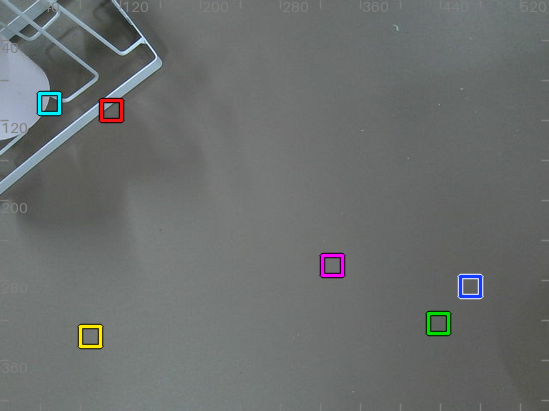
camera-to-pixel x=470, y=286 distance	14.1 in
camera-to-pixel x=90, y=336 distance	15.0 in
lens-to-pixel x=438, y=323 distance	14.0 in
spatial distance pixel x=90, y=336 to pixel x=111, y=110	8.8 in
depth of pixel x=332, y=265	14.5 in
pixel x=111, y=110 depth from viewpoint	15.7 in
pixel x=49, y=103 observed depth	15.7 in
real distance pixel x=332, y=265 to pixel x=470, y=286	4.9 in
